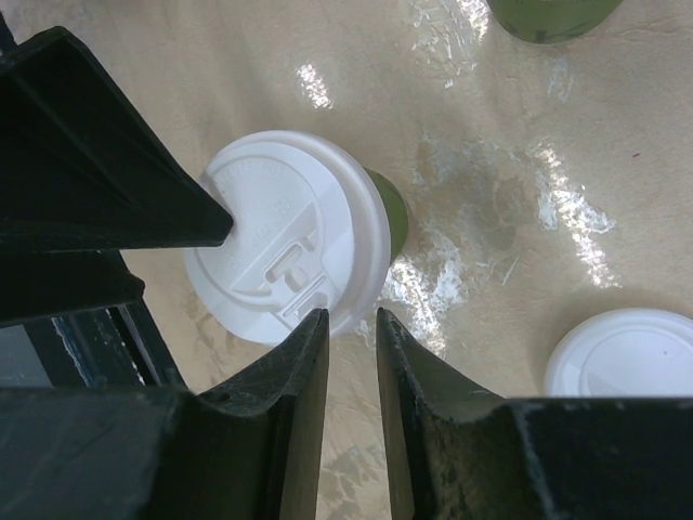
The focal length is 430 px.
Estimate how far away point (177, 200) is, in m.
0.15
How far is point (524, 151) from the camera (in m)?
0.24
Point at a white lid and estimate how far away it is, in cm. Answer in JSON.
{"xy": [306, 246], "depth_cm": 15.9}
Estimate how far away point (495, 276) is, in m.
0.26
